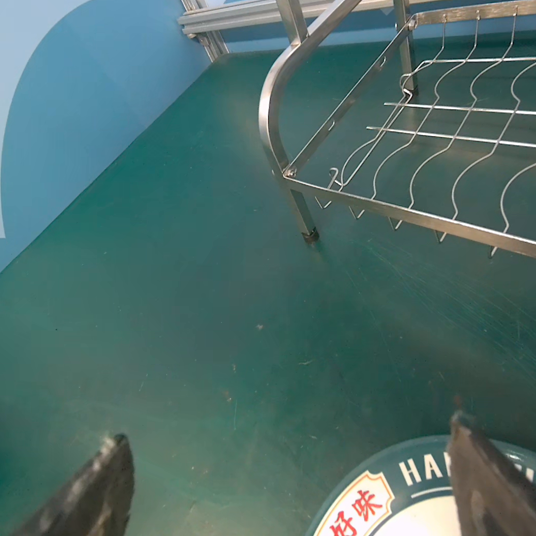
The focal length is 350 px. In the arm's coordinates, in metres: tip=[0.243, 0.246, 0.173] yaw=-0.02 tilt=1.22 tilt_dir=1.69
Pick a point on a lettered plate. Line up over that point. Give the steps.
Lettered plate: at (400, 531)
Spot straight below the gripper: (376, 533)
Offset right in the picture ≈ 0.013 m
Offset up in the picture ≈ 0.001 m
Picture right, in the arm's axes = (cos(yaw), sin(yaw)) = (cos(-0.02), sin(-0.02)) = (1.000, -0.020)
Picture up, in the arm's axes = (-sin(yaw), cos(yaw)) = (0.020, 1.000)
Move = offset right × picture right + offset up × picture up = 0.013 × (1.000, -0.020) + 0.001 × (0.020, 1.000) = (0.013, 0.001) m
New position = tip + move = (0.243, 0.246) + (0.013, 0.001) = (0.256, 0.247) m
Length of the move = √(0.013² + 0.001²) = 0.013 m
Lined up before the move (within 0.02 m)? 0.013 < 0.02, so yes
